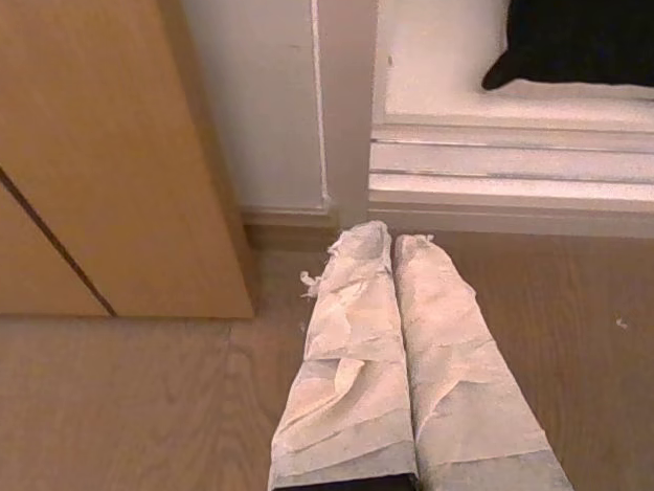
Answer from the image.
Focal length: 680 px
**Tell me the distance from the camera to point (476,121). Give it in cm. Round it.**
about 79 cm

**How far does point (193,277) lie from the point of view of this shot in cm? Round it.**
about 65 cm

**What is the distance between point (606,217) and point (506,183), measured point to point in cm? Round it.**
about 12 cm

